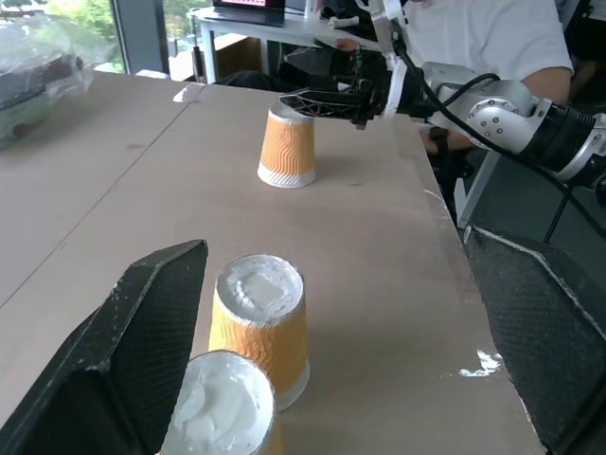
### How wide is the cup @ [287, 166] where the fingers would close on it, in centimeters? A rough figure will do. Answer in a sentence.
The physical width of the cup @ [287, 166] comes out to 6 cm.

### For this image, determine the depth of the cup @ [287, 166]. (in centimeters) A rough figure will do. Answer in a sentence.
The cup @ [287, 166] has a depth from the camera of 42 cm.

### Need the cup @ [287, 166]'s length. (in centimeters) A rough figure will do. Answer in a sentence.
The true length of the cup @ [287, 166], not its pixel size, is 9 cm.

